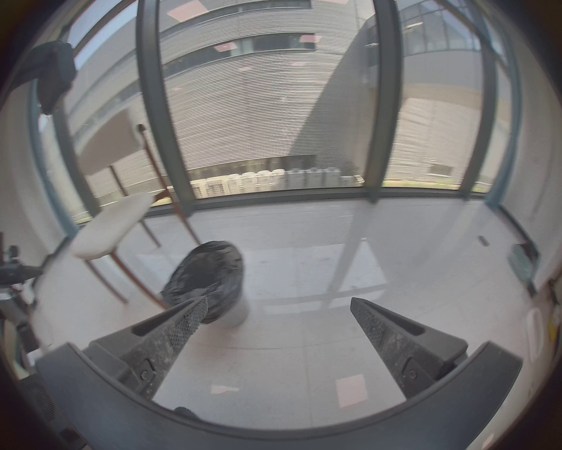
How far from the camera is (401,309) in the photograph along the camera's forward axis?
0.46 meters

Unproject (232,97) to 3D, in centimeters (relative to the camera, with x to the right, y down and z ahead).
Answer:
(-29.2, -78.7, 74.2)

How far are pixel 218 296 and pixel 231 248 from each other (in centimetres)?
15.2

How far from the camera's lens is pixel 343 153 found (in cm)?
100.9

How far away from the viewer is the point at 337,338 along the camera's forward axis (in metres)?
0.44

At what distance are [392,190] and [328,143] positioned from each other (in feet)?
2.15

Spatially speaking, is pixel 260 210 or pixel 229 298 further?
pixel 260 210

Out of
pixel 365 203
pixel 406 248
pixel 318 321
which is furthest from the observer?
pixel 365 203

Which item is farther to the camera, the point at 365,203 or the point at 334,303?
the point at 365,203

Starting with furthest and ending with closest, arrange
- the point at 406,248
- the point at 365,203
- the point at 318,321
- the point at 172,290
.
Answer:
the point at 365,203
the point at 406,248
the point at 318,321
the point at 172,290

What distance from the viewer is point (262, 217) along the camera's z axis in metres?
0.99

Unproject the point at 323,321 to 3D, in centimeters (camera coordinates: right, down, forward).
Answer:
(16.3, 35.8, 49.6)

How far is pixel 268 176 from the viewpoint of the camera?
1.12 metres

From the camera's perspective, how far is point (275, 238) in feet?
2.77

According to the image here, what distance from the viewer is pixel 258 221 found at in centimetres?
96.9

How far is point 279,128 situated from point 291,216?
0.58 metres

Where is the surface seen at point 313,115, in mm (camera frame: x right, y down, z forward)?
(215, -710, 834)

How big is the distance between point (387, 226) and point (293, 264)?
62.2cm

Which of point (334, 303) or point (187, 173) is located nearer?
point (334, 303)

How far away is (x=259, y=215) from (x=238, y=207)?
0.661ft

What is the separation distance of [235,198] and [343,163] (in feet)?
2.88

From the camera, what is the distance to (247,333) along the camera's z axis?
491mm

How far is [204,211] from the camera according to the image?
3.675 feet
